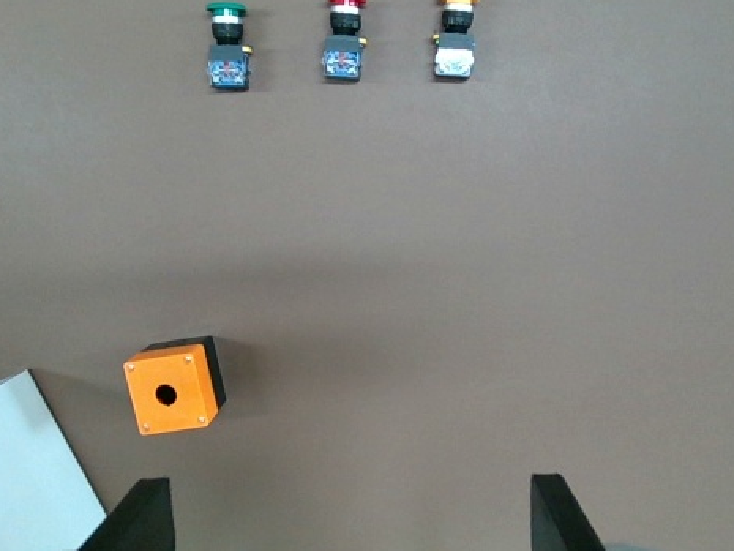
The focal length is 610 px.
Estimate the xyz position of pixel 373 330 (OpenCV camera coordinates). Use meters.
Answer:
(0.007, 0.058, 0.653)

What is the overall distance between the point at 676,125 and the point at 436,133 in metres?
0.238

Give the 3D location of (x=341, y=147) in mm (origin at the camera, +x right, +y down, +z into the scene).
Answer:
(-25, -130, 618)

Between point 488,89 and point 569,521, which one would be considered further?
point 488,89

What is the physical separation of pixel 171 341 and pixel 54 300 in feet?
0.440

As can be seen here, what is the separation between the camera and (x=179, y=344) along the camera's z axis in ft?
2.168

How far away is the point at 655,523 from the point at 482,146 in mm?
463

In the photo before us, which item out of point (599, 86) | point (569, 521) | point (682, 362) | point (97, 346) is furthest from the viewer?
point (97, 346)

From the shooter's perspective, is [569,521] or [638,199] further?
[638,199]

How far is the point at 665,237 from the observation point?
0.610 m

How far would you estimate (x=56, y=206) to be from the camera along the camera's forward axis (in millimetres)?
651

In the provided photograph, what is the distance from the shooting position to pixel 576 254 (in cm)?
62.0

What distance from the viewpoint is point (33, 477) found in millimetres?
626

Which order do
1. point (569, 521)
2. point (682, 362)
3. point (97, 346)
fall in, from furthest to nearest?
point (97, 346) > point (682, 362) > point (569, 521)

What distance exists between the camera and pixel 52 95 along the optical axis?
0.629 metres

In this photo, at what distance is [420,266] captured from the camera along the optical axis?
635 millimetres

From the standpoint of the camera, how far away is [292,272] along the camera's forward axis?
646mm

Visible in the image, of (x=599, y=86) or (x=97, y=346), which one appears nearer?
(x=599, y=86)

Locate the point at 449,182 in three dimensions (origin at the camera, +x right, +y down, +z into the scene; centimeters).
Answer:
(8.4, -9.5, 61.6)

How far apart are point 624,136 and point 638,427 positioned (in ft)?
1.020

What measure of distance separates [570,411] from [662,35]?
394 mm

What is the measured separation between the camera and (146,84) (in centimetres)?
62.0

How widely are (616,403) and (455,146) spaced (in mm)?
325
